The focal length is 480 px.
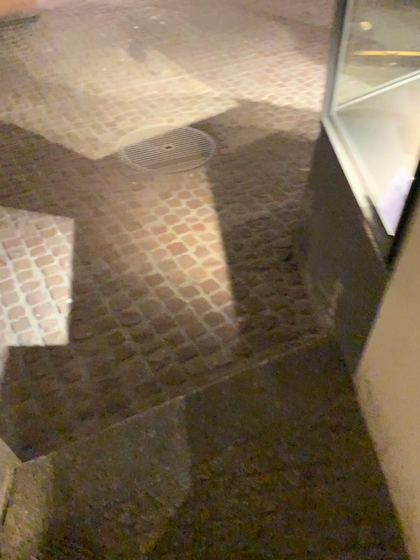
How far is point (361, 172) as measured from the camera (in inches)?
69.0

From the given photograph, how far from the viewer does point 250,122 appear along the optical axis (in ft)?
12.6

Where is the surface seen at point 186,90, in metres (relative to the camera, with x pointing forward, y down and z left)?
(4.25, -1.69, 0.20)

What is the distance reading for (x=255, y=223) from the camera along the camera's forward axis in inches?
111

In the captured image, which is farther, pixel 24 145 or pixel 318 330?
pixel 24 145

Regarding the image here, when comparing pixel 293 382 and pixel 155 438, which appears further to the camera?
pixel 293 382

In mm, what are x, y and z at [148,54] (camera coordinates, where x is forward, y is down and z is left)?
(4848, -2298, 625)

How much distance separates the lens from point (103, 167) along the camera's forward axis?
3265 mm

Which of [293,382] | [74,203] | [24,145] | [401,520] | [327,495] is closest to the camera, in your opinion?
[401,520]

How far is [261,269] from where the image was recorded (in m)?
2.54

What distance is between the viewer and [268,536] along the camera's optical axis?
149cm

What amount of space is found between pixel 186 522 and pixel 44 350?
3.31ft

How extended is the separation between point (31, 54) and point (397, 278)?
15.1 feet

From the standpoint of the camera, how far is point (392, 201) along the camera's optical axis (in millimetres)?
1587

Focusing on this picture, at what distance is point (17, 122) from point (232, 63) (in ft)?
7.21

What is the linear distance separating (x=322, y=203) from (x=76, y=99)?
274 cm

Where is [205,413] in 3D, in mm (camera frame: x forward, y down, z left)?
(1788, 499, 18)

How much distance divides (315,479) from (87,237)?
178cm

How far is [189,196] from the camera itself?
9.93 ft

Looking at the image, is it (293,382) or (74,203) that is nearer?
(293,382)

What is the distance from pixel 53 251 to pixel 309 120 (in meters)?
2.35

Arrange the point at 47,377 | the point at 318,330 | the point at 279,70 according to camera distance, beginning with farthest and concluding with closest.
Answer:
the point at 279,70 → the point at 318,330 → the point at 47,377

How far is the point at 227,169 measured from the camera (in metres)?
3.28
